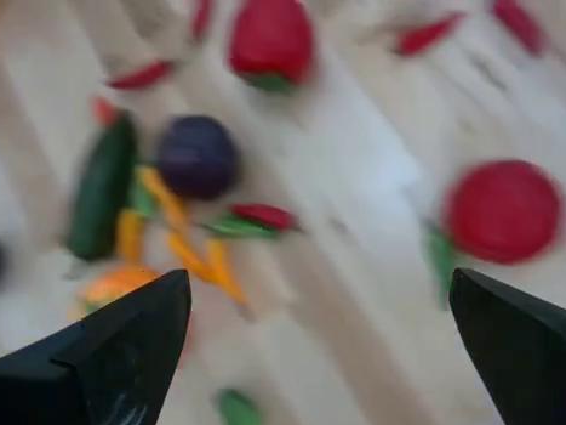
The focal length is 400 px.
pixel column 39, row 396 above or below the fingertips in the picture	Below
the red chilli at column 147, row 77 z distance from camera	343 mm
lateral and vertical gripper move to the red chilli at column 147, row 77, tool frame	Left 131 mm / up 53 mm
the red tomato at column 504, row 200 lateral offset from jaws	Right 117 mm
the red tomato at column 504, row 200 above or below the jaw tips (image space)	Above
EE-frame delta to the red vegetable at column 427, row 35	Right 97 mm / up 82 mm / forward 230 mm
